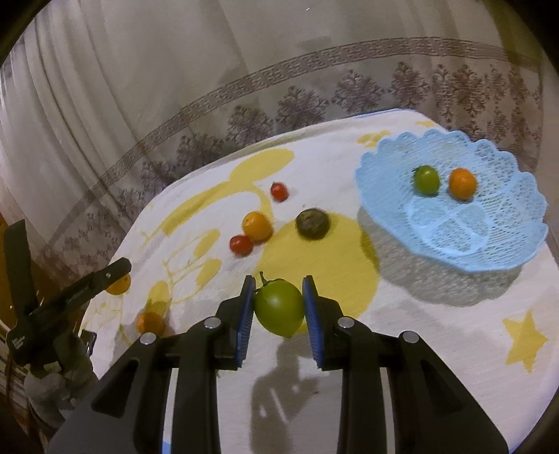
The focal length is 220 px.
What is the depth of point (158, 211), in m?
0.490
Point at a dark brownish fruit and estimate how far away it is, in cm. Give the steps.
Location: (312, 224)
Opposite edges: (295, 224), (330, 224)
Span in the image = 330 - 295 = 35 px
Actual span: about 4.1 cm
Distance from the camera = focal length * actual span / span in the image = 220 * 4.1 / 35 = 25.8 cm
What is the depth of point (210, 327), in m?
0.075
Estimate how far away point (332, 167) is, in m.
0.327
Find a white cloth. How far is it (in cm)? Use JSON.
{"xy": [437, 332], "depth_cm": 11.9}
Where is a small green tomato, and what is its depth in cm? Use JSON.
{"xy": [426, 180], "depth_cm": 19.7}
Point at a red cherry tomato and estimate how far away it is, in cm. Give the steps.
Location: (240, 244)
Opposite edges: (232, 237), (249, 253)
Span in the image = sqrt((249 - 232)^2 + (253 - 237)^2) = 23 px
Actual span: about 3.0 cm
Distance from the camera = focal length * actual span / span in the image = 220 * 3.0 / 23 = 28.7 cm
